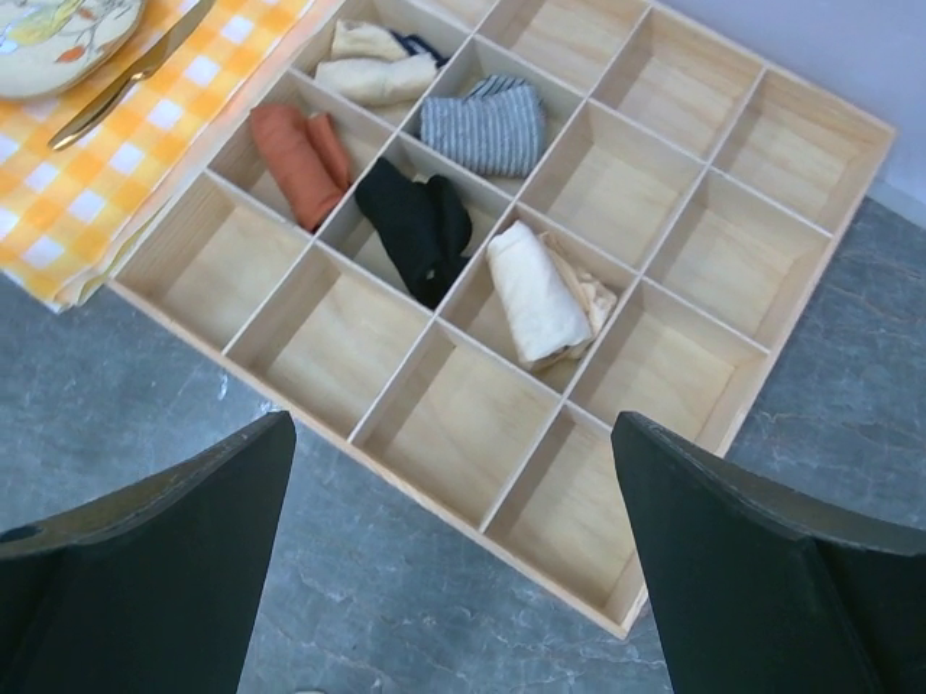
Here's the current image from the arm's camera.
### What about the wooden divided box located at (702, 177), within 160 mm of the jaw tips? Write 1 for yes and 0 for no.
0

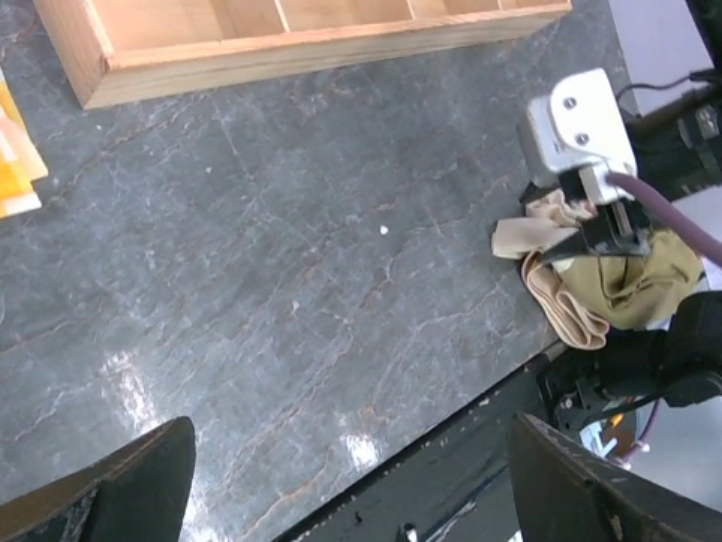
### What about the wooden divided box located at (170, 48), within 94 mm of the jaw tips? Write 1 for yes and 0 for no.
0

